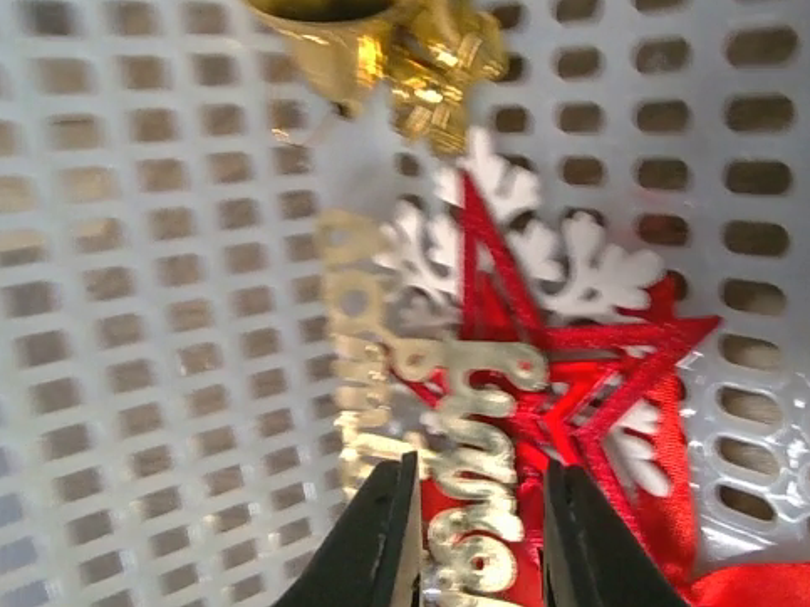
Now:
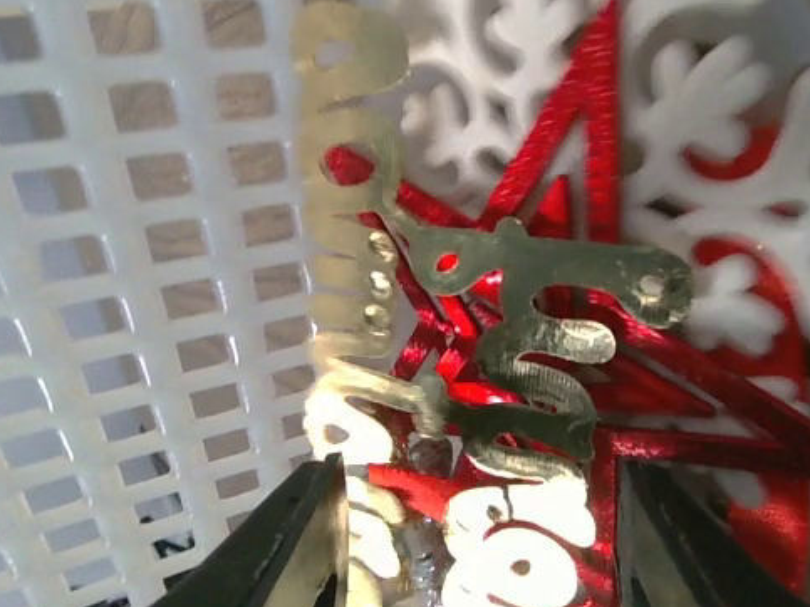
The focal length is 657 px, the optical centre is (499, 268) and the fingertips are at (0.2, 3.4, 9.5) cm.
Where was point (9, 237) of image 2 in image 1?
[114, 364]
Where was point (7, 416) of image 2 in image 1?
[76, 500]
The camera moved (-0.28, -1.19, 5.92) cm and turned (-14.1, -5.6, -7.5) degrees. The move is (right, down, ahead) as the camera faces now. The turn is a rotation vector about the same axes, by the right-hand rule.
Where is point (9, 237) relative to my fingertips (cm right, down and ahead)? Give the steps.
In image 1: (114, 364)
Lens distortion: small
With the camera's turn undone = (114, 364) rotated by (14.1, 5.6, 7.5) degrees = (196, 156)
Shift in x = 196 - 9 = 187 px
Pixels from centre = 196 - 499 = -303 px
Depth = (focal length * move right - pixels from centre * move ahead) / shift = (657 * (-0.28) - (-303) * 5.92) / 187 = (-183.96 - (-1793.76)) / 187 = 1609.8 / 187 = 8.6 cm
Right of the camera = (x - centre x) * depth / focal length = (9 - 499) * 8.6 / 657 = -6.4 cm
Down from the camera = (y - centre y) * depth / focal length = (237 - 268) * 8.6 / 657 = -0.4 cm
From the fingertips = (right, down, depth) - fingertips = (-6.4, -0.4, 8.6) - (0.2, 3.4, 9.5) = (-6.6, -3.8, -0.9) cm
Between the fingers? no
